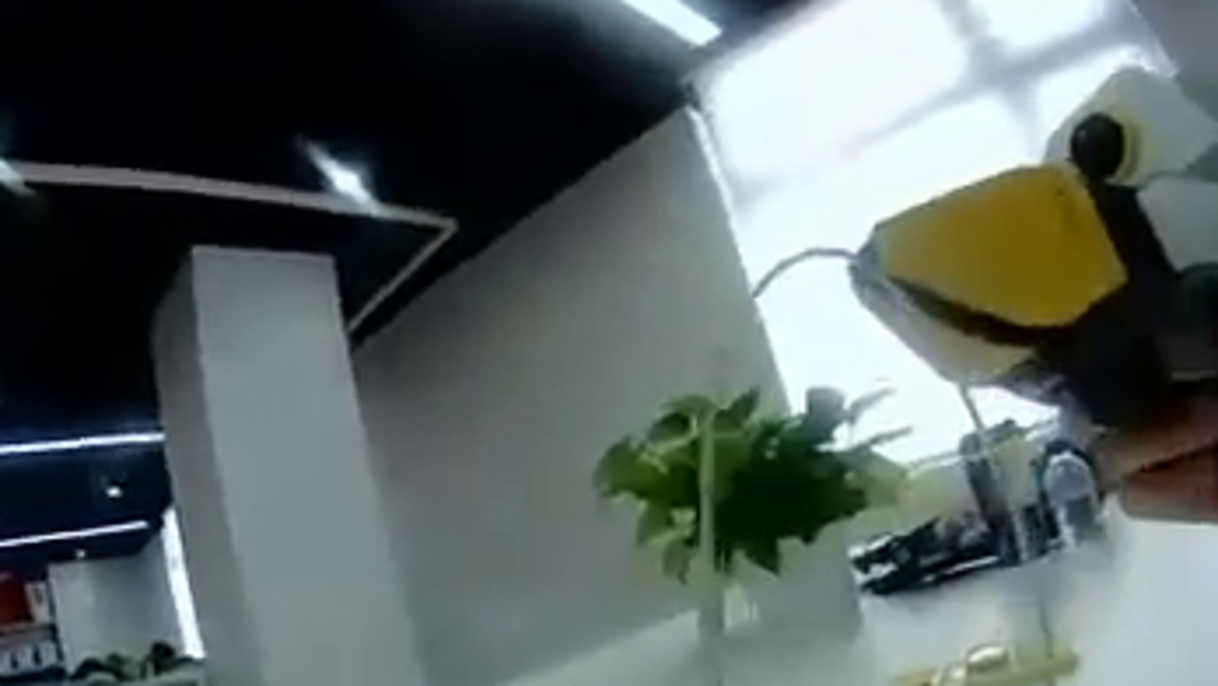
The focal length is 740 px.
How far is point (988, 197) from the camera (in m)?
0.107
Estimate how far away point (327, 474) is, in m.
2.738
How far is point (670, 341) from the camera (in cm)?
271.7
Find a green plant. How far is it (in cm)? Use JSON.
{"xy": [789, 477], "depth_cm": 90.0}
